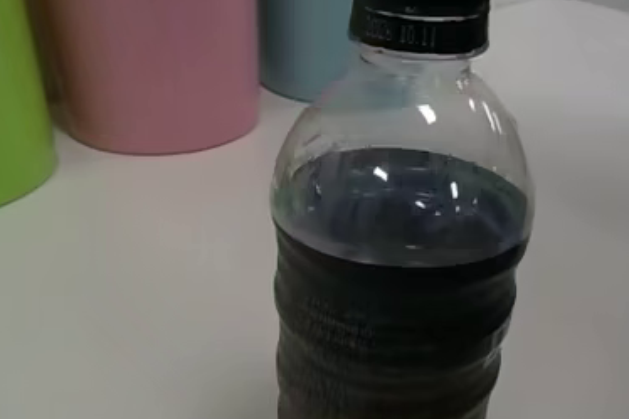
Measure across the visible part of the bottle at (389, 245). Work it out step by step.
Actual size ≈ 6.3 cm
Endpoints: (278, 245), (525, 245)
Size in the image = 525 - 278 = 247 px
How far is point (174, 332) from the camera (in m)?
0.316
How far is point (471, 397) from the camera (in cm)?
18.7
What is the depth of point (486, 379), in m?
0.191
